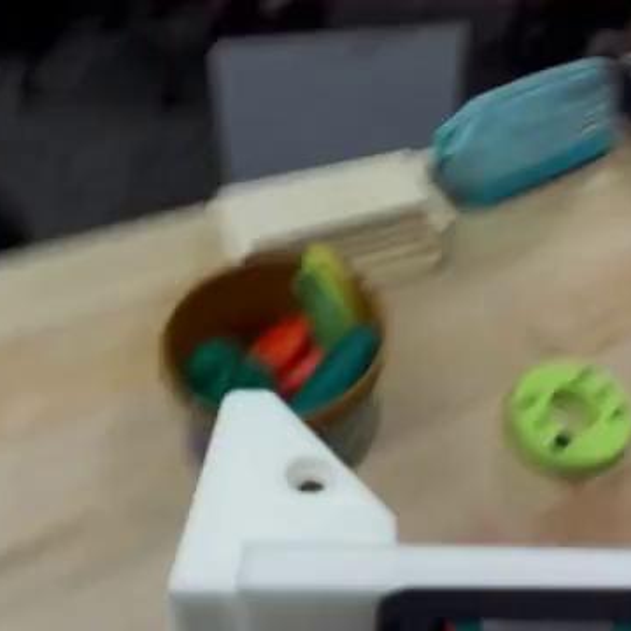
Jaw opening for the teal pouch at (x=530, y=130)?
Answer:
10.6 centimetres
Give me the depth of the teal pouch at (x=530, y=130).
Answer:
63.7 centimetres
